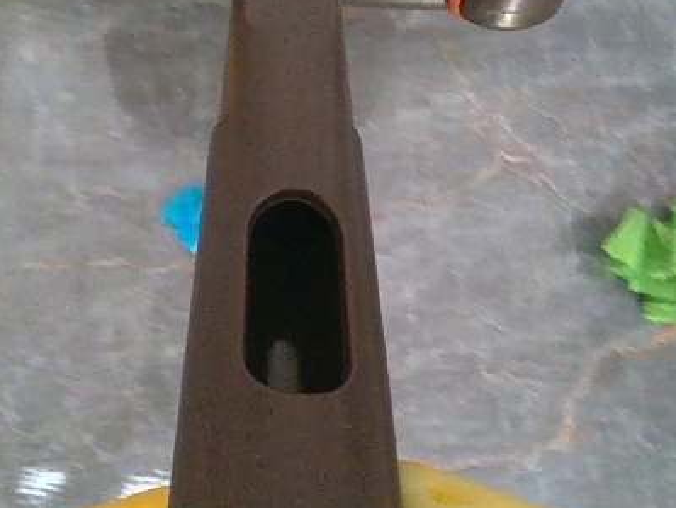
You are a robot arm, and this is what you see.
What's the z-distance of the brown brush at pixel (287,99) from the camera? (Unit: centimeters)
I'd estimate 9.1cm.
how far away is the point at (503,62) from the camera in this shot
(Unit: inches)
11.1in from the camera.
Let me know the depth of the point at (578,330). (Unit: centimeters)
I'd say 29.2cm.
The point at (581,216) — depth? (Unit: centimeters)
About 29.1cm.
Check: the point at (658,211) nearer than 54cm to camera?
yes
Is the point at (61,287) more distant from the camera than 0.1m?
yes
